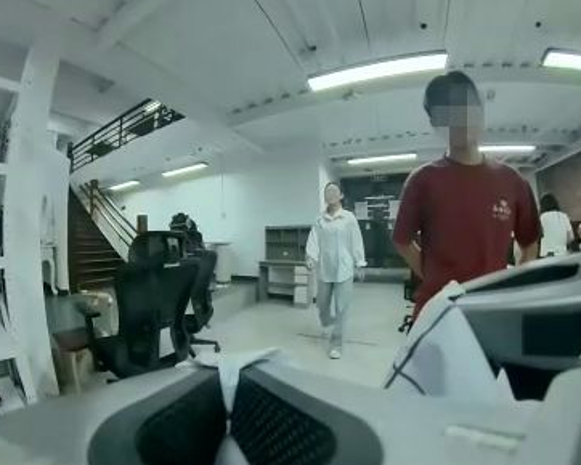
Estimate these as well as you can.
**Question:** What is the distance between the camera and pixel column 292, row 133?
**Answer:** Its depth is about 379.5 cm.

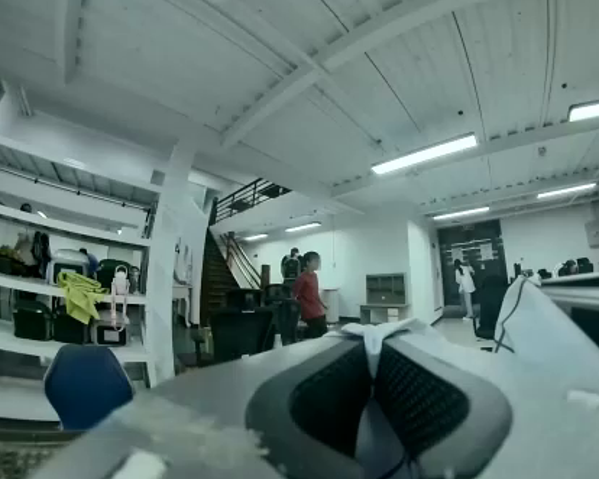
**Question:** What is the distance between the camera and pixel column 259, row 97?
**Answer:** Its depth is about 189.0 cm.

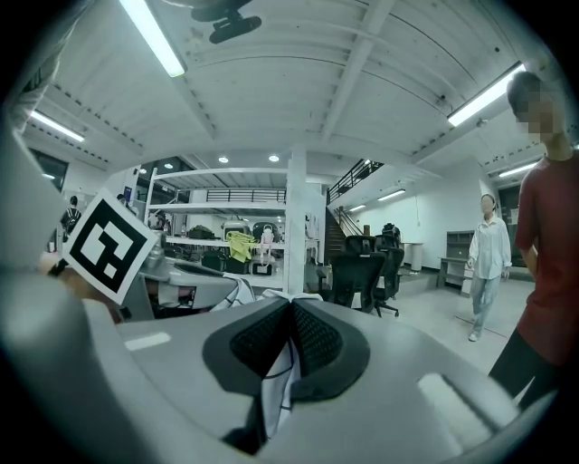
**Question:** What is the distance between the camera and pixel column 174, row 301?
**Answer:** Its depth is about 10.1 cm.

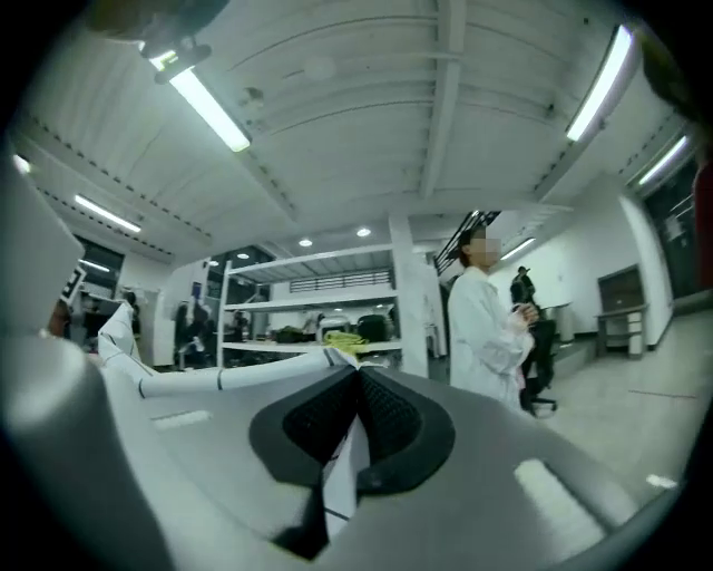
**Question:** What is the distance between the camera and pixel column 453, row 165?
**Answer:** Its depth is about 157.3 cm.

